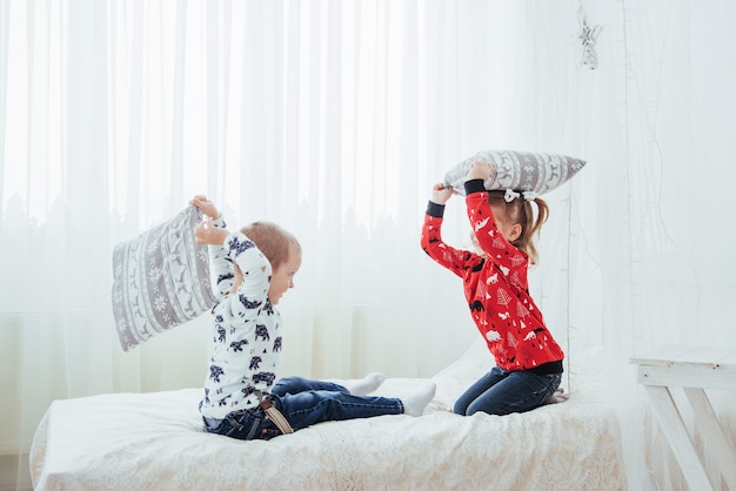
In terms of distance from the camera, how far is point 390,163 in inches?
128

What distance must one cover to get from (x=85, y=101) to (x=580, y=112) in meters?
1.72

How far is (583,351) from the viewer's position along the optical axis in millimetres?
2611

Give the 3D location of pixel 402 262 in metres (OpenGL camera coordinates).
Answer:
(0.15, -0.07, -3.25)

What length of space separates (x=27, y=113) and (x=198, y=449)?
1.58 meters

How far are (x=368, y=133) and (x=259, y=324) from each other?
1.50 meters

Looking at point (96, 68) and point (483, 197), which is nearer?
point (483, 197)

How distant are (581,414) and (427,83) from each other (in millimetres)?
1769

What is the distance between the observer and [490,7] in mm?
3305

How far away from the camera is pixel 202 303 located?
1.99 m

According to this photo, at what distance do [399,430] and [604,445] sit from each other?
0.50 meters

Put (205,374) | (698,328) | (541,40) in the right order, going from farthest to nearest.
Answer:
(205,374), (541,40), (698,328)

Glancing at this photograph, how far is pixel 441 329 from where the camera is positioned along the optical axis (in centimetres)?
332

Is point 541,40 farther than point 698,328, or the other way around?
point 541,40

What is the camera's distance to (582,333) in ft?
8.92

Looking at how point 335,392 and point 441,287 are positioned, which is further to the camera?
point 441,287

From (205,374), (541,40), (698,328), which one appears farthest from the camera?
(205,374)

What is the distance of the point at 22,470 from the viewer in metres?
2.69

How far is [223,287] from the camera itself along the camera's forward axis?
80.7 inches

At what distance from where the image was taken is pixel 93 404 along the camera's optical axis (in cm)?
209

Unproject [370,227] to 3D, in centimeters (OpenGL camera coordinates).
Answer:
(1, 8, -320)

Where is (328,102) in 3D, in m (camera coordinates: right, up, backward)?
(-0.16, 0.58, -3.09)

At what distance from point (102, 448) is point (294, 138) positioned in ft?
5.39
